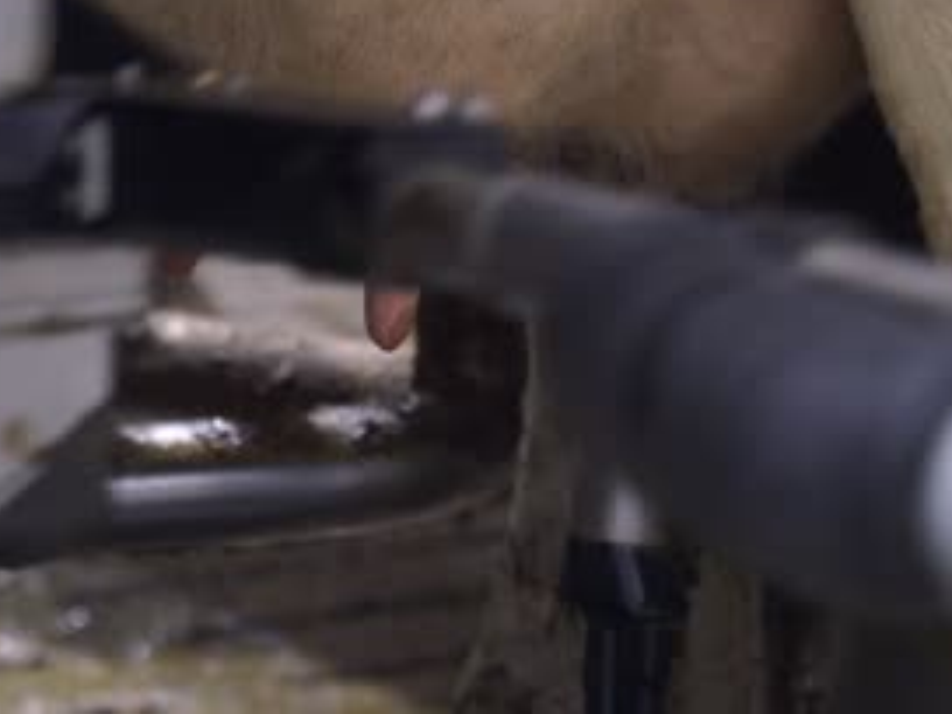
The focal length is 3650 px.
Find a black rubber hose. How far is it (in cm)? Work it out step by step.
Location: (740, 383)
Endpoints: (481, 208), (936, 586)
Span in the image = √((936 − 481)² + (586 − 208)²) = 592 px
Actual span ≈ 22.0 cm
Depth = focal length × actual span ÷ span in the image = 3650 × 22.0 ÷ 592 = 135.6 cm
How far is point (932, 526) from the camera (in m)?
1.267
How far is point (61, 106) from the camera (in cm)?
178.9
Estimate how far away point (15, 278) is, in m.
1.782
